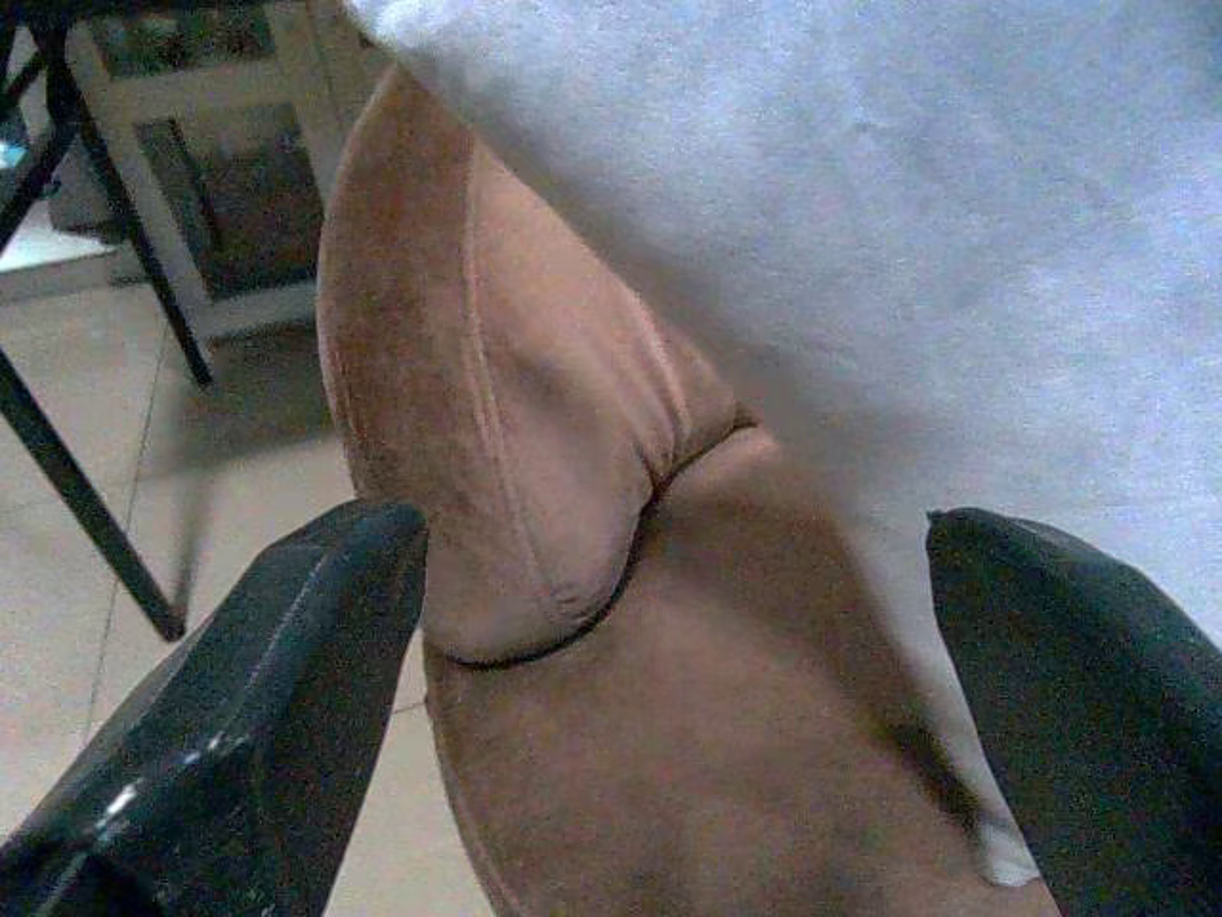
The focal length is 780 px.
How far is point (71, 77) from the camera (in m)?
1.02
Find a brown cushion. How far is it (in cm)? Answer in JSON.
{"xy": [510, 392], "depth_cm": 38.4}
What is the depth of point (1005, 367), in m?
0.17
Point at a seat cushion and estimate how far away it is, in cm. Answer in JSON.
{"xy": [715, 755], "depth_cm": 41.4}
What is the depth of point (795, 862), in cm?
37.3
